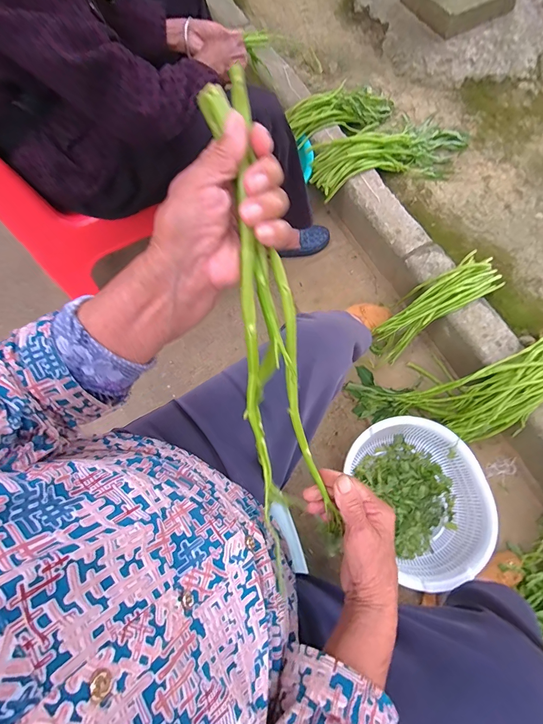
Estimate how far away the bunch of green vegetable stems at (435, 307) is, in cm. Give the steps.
Endpoints: (372, 347), (492, 264)
Real span ≈ 34.3 cm
Apparent span = √((492 − 372)² + (347 − 264)²) = 146 px
Focal length ≈ 340 px
Distance = focal length × real span ÷ apparent span = 340 × 34.3 ÷ 146 = 79.9 cm
